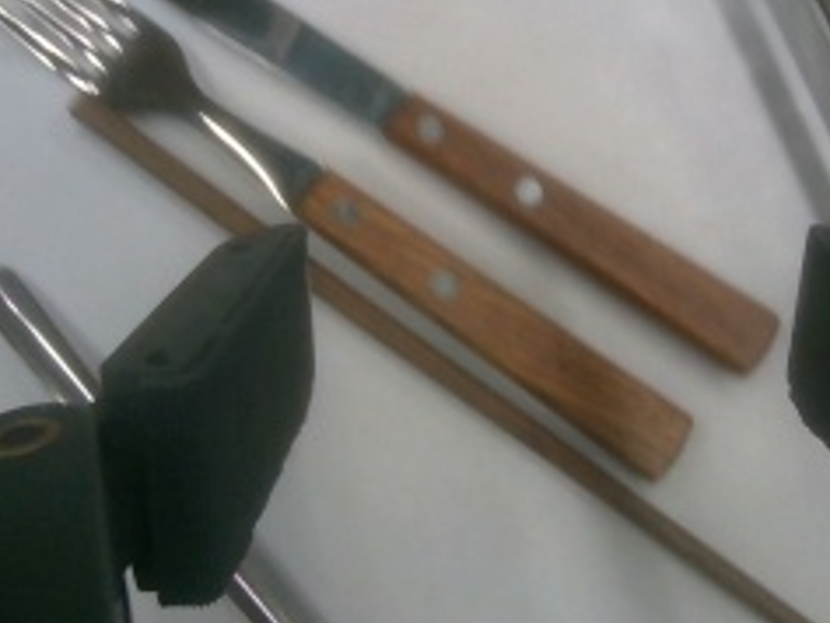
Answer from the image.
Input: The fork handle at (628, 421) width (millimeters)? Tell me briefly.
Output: The span of the fork handle at (628, 421) from edge to edge is 14 millimeters.
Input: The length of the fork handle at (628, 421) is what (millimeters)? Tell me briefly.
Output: Physically, the fork handle at (628, 421) is about 97 millimeters in length.
